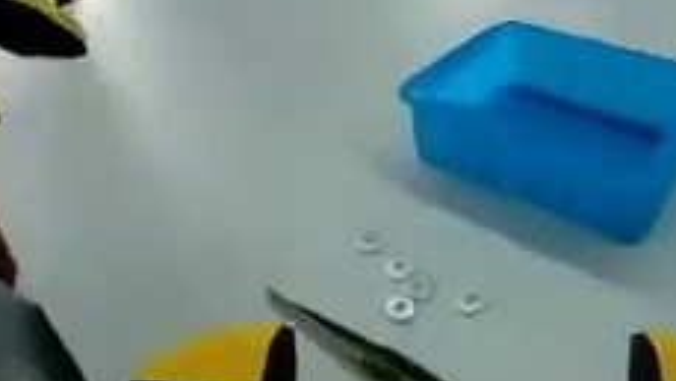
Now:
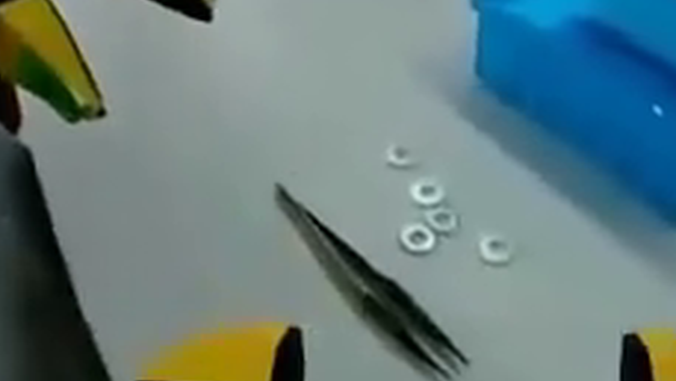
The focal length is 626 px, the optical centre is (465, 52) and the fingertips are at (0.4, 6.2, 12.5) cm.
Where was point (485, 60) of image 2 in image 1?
[425, 143]
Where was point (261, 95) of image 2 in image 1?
[229, 214]
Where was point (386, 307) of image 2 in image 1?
[384, 368]
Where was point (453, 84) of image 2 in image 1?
[400, 169]
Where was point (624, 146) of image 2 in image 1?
[563, 188]
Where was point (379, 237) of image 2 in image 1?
[367, 314]
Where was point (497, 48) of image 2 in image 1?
[433, 130]
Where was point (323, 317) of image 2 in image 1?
out of view
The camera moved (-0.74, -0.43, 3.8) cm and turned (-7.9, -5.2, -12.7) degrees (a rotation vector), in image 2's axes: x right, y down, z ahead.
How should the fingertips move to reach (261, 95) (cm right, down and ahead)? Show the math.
Match in image 1: (229, 214)
Lens distortion: too large to triangulate
Depth by eye ≈ 33.1 cm
Right of the camera ≈ -11.2 cm
Down from the camera ≈ 2.4 cm
Offset = (right, down, depth) − fingertips = (-11.2, 2.4, 33.1) − (0.4, 6.2, 12.5) = (-11.6, -3.8, 20.6) cm
Between the fingers? no
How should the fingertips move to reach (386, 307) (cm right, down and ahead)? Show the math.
Match in image 1: (384, 368)
Lens distortion: too large to triangulate
Depth by eye ≈ 23.3 cm
Right of the camera ≈ -3.1 cm
Down from the camera ≈ 10.1 cm
Offset = (right, down, depth) − fingertips = (-3.1, 10.1, 23.3) − (0.4, 6.2, 12.5) = (-3.5, 3.9, 10.8) cm
Between the fingers? no
